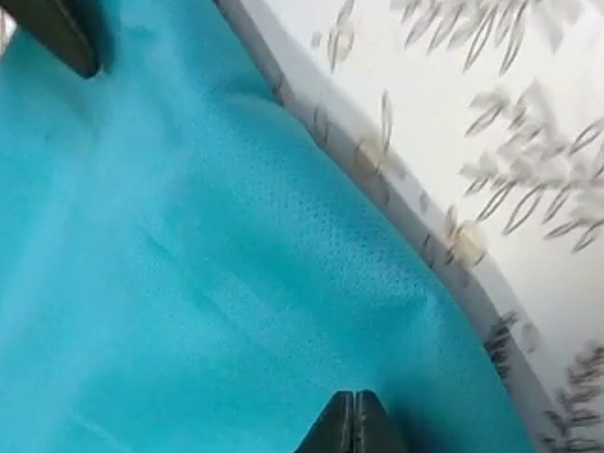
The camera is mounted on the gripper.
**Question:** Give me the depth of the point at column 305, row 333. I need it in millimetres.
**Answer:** approx. 164 mm

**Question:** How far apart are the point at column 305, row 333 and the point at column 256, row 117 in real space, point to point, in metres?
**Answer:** approx. 0.050 m

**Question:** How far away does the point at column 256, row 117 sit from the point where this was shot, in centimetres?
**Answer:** approx. 17.3 cm

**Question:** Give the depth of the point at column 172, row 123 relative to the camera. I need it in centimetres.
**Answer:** approx. 19.1 cm

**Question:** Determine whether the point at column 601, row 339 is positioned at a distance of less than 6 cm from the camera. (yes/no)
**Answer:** no

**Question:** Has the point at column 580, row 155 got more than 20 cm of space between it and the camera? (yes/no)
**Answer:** no

